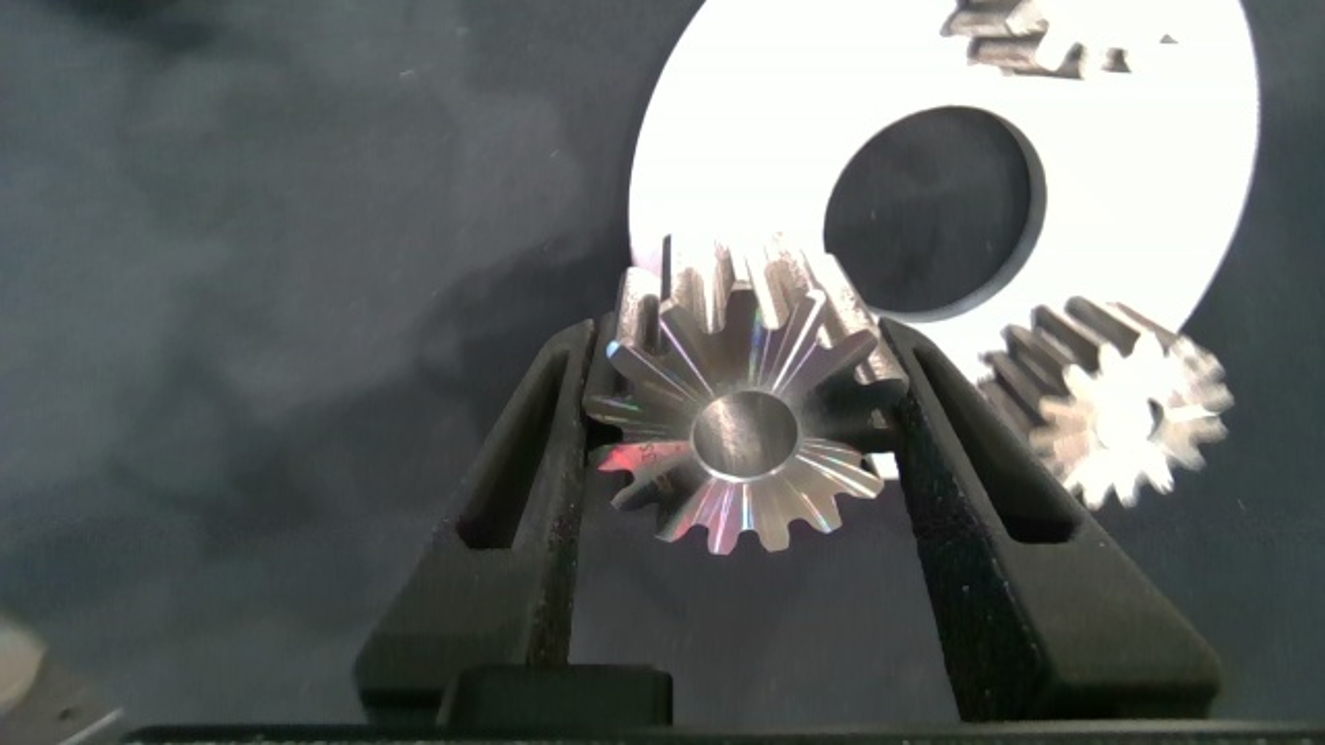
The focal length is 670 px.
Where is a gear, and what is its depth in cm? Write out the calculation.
Position in the image: (1110, 410)
Endpoints: (1039, 309), (1176, 464)
Apparent span = sqrt((1176 - 1039)^2 + (464 - 309)^2) = 207 px
Real span ≈ 4.5 cm
Depth = focal length * real span / apparent span = 670 * 4.5 / 207 = 14.6 cm
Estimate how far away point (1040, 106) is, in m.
0.145
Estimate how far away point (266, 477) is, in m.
0.191
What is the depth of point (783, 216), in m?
0.156
